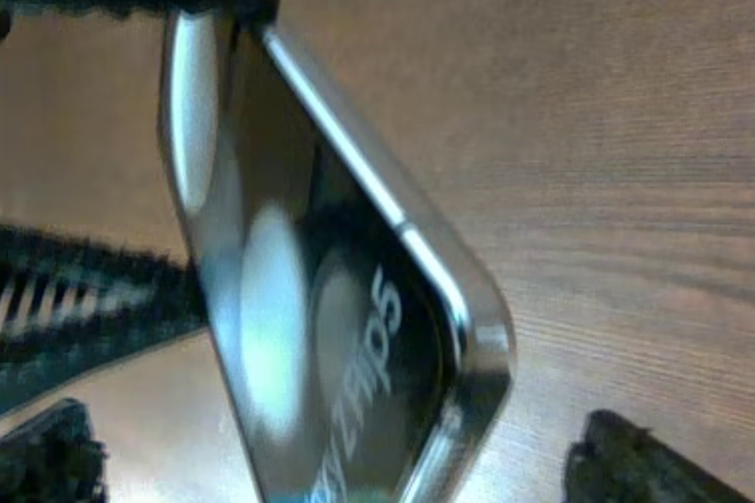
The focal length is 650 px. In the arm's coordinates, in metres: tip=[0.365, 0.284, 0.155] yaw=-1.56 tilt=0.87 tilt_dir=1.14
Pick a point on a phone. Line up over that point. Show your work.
Phone: pixel (353, 299)
Spot straight below the gripper: (339, 437)
Offset right in the image ~ 0.012 m
Offset up in the image ~ 0.025 m
Image right, in the arm's axes = (cos(yaw), sin(yaw)) = (cos(-1.56), sin(-1.56)) = (0.011, -1.000)
Image up, in the arm's axes = (-sin(yaw), cos(yaw)) = (1.000, 0.011)
Move = offset right * image right + offset up * image up = 0.012 * (0.011, -1.000) + 0.025 * (1.000, 0.011) = (0.025, -0.012) m
New position = tip + move = (0.365, 0.284) + (0.025, -0.012) = (0.390, 0.272) m
Length of the move = sqrt(0.025**2 + (-0.012)**2) = 0.028 m
Lined up to begin with (within 0.02 m)? 0.028 >= 0.02, so no
